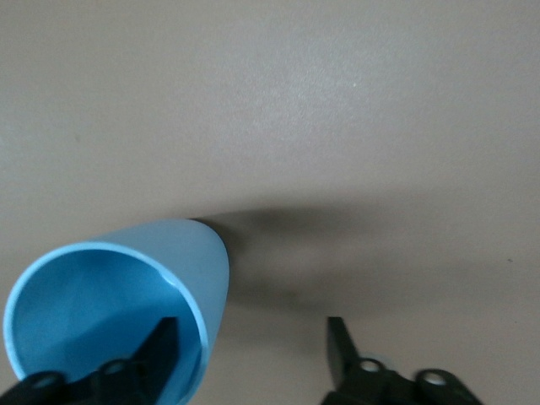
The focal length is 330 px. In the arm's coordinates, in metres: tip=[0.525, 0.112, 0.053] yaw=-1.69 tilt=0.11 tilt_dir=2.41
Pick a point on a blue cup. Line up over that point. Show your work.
Blue cup: pixel (83, 307)
Going straight down, the gripper lands at: (262, 284)
Error right in the picture ≈ -0.081 m
Error up in the picture ≈ 0.017 m (measured parallel to the ground, though from here the point appears below the landing spot)
Picture right, in the arm's axes = (cos(yaw), sin(yaw)) = (cos(-1.69), sin(-1.69)) = (-0.119, -0.993)
Picture up, in the arm's axes = (-sin(yaw), cos(yaw)) = (0.993, -0.119)
Move = error right × picture right + error up × picture up = -0.081 × (-0.119, -0.993) + 0.017 × (0.993, -0.119) = (0.027, 0.078) m
Target = tip + move = (0.525, 0.112) + (0.027, 0.078) = (0.552, 0.190) m
Length of the move = √(0.027² + 0.078²) = 0.083 m
Lined up to begin with (within 0.02 m)? 0.083 ≥ 0.02, so no
